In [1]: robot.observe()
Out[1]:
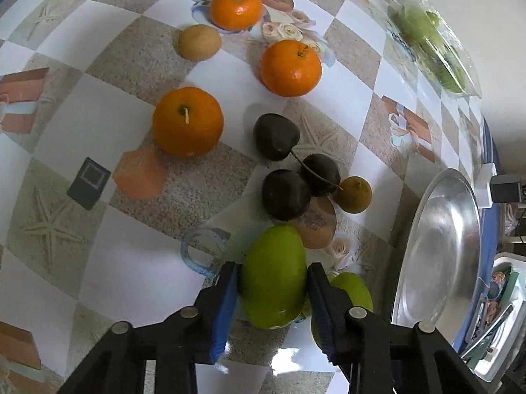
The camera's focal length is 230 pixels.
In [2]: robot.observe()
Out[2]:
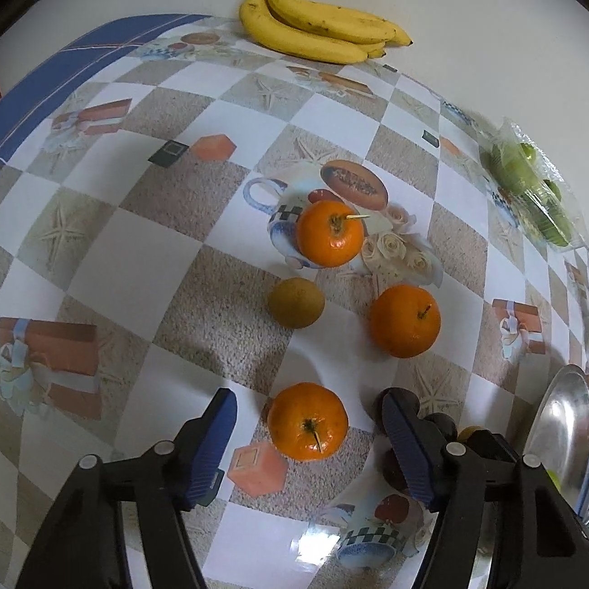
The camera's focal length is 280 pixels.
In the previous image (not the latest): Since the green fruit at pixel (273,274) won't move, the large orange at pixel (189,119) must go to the right in the image to meet it.
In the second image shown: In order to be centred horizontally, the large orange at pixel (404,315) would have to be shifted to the left.
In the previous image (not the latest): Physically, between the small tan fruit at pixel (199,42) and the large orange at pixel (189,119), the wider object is the large orange.
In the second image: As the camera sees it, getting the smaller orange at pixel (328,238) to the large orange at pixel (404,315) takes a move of 3.8 cm to the right, 3.9 cm down and 0.1 cm back.
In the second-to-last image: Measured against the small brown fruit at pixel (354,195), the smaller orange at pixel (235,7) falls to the left in the image.
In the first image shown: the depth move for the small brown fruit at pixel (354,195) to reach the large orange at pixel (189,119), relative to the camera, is closer
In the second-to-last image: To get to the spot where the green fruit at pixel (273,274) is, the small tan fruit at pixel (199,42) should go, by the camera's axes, 4.3 cm to the right, 12.7 cm down and 0.1 cm back.
